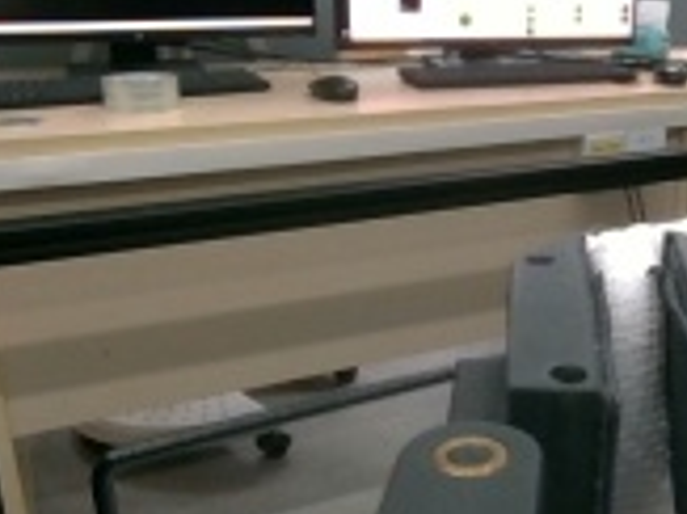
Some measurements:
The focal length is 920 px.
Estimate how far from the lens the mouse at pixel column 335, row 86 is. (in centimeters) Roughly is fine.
Roughly 148 cm.

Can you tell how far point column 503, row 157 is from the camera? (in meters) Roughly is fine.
Roughly 1.46 m.

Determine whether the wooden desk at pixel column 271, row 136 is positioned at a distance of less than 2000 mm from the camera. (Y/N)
Y.

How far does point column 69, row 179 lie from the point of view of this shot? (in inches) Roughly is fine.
Roughly 49 in.

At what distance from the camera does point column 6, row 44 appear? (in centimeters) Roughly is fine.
Roughly 159 cm.

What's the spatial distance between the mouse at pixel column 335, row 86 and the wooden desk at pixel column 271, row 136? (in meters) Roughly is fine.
Roughly 0.22 m.

